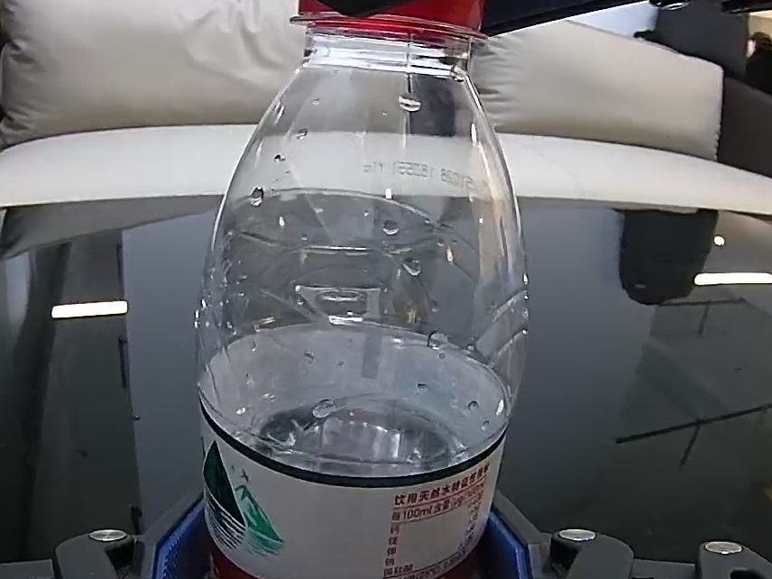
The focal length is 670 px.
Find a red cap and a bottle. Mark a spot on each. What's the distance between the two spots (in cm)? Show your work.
Red cap: at (458, 5), depth ≈ 9.0 cm
Bottle: at (363, 298), depth ≈ 9.7 cm
Gap across the image ≈ 4.6 cm
Depth gap = 9.7 - 9.0 = 0.7 cm
Straight-line distance = √(gap across the image² + depth gap²) = √(4.6² + 0.7²) = 4.7 cm
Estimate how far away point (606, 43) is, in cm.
137.3
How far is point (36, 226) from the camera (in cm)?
50.6
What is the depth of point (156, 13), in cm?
114.6
